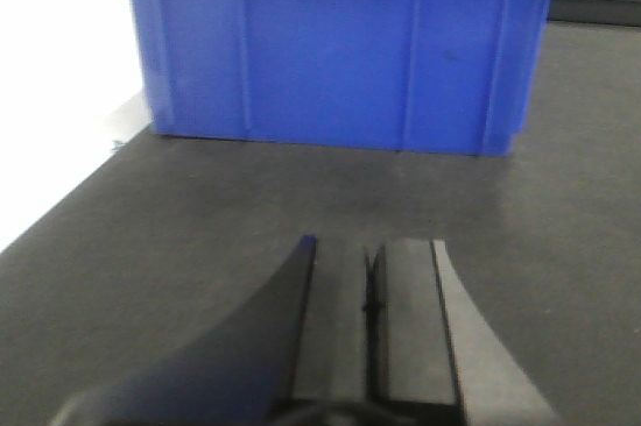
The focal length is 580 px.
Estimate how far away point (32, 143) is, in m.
0.532
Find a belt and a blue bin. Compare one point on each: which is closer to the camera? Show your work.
Belt: at (607, 226), depth ≈ 40.3 cm
Blue bin: at (338, 30), depth ≈ 46.4 cm
Compare the depths: 40.3 < 46.4
Closer to the camera: belt
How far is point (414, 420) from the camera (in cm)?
7.4
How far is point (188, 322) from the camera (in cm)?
29.9
